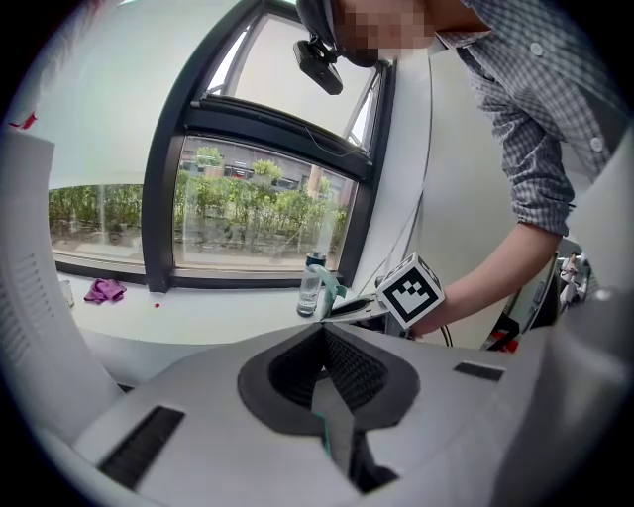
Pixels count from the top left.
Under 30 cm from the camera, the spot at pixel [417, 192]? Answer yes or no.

no

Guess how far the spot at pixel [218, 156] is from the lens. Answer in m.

Depth: 0.50 m.

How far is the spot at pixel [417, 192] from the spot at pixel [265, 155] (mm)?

approx 687 mm

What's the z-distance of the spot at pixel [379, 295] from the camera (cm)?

Looks like 18 cm.

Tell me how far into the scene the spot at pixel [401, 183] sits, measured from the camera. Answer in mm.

It's roughly 609 mm from the lens.

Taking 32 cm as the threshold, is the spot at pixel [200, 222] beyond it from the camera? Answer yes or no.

yes

